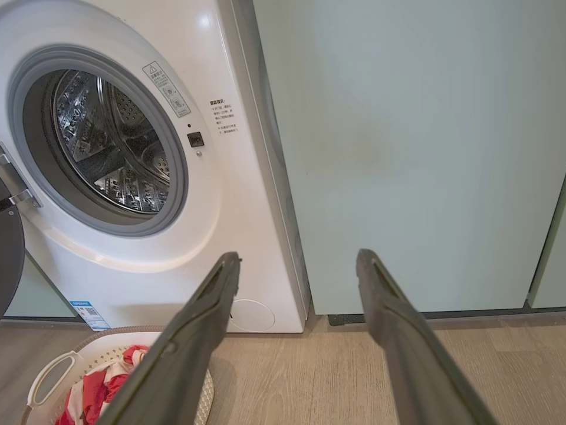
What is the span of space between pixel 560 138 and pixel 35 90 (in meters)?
0.823

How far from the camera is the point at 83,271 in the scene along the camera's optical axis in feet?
2.186

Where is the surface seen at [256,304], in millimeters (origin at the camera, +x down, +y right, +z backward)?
(202, -58, -627)

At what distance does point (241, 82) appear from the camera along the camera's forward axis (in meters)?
0.397

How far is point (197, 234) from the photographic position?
1.868 ft

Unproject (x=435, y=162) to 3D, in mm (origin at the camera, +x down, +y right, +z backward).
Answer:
(-73, 226, -414)

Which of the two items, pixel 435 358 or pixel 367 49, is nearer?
pixel 435 358

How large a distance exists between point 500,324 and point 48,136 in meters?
1.027

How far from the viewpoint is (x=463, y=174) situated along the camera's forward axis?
41.7cm

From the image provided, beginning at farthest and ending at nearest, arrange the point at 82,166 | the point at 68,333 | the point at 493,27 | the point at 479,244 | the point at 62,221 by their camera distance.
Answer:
the point at 68,333 → the point at 82,166 → the point at 62,221 → the point at 479,244 → the point at 493,27

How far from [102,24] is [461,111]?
503mm

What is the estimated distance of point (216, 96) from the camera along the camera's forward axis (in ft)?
1.334

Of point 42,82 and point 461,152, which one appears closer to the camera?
point 461,152

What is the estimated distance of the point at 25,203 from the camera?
23.63 inches

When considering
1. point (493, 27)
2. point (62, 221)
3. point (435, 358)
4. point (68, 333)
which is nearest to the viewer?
point (435, 358)

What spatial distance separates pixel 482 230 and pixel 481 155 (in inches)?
5.34

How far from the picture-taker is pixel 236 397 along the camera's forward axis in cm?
58.4

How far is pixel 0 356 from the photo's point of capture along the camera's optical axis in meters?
0.845

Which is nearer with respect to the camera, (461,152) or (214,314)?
(214,314)

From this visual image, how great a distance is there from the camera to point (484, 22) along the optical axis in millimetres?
324

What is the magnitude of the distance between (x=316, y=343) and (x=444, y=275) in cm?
32.0

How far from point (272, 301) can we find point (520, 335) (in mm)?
529

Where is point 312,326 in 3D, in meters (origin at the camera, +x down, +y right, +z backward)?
(0.279, 0.072, -0.698)
